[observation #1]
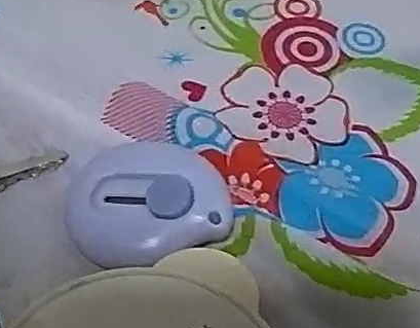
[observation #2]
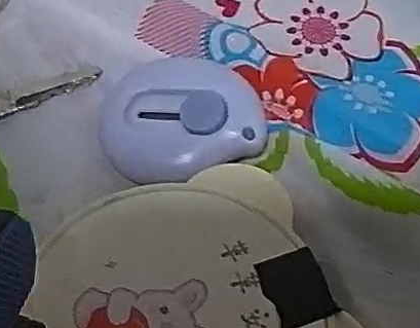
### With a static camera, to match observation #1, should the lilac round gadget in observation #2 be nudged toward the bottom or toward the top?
toward the bottom

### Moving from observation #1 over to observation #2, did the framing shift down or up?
down

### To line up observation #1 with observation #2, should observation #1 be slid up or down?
up

